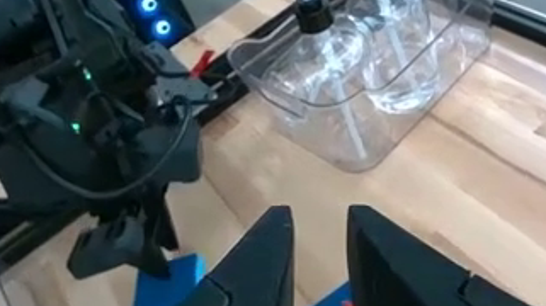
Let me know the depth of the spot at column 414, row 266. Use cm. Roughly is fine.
About 8 cm

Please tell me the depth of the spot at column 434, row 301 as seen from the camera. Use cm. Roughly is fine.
About 7 cm

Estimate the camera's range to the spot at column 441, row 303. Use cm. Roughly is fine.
About 7 cm

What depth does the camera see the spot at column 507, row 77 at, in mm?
About 549 mm

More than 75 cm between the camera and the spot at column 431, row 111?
No

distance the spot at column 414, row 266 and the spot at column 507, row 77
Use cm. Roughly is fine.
About 53 cm

